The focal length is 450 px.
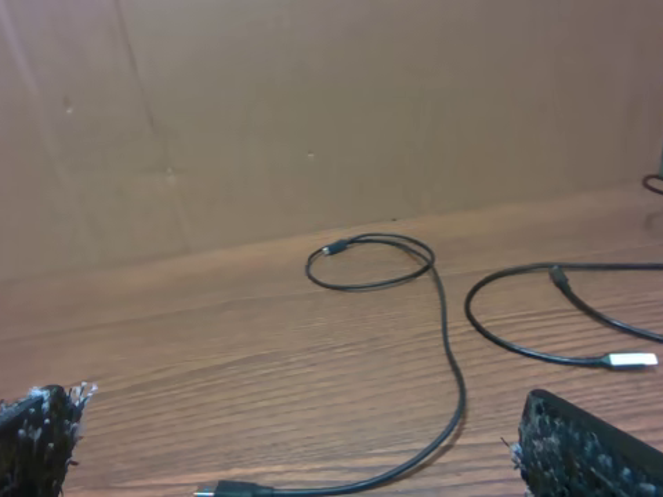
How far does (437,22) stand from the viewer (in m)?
0.536

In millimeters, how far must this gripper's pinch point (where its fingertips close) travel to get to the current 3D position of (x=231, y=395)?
292

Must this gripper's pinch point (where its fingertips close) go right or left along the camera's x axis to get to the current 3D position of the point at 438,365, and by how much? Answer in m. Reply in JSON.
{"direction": "right", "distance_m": 0.091}

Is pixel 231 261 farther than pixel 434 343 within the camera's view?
Yes

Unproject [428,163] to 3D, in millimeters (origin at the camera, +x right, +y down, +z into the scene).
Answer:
(129, -114, 610)

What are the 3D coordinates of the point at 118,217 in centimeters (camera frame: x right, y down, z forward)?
(-30.0, -4.4, 61.2)

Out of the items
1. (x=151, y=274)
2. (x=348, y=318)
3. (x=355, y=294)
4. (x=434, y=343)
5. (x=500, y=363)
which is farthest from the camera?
(x=151, y=274)

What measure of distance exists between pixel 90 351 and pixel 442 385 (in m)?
0.347

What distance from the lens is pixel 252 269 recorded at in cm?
56.1

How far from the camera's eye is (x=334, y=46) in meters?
0.539

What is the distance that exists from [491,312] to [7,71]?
62.0cm

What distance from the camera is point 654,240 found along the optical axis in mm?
489

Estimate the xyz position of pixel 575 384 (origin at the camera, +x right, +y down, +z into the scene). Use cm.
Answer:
(17.4, 9.7, 33.0)

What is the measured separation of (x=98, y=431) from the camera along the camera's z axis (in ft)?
1.131

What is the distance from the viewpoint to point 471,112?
1.919ft

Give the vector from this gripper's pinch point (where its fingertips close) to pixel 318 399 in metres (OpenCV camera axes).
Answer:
(-0.005, 0.083, 0.253)

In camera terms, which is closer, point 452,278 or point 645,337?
point 645,337

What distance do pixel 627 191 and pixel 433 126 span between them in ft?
0.892

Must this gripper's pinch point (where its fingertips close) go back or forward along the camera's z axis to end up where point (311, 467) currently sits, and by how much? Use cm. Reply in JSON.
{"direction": "forward", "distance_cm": 19.9}

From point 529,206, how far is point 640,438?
0.378 metres

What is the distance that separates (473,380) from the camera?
346mm

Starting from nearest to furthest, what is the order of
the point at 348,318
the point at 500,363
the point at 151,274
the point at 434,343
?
the point at 500,363
the point at 434,343
the point at 348,318
the point at 151,274

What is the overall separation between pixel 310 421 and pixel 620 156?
560 millimetres

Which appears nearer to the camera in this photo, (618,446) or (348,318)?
(618,446)

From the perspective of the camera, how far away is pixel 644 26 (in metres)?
0.554

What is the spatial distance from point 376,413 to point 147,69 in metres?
0.476

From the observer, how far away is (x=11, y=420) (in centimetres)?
7.3
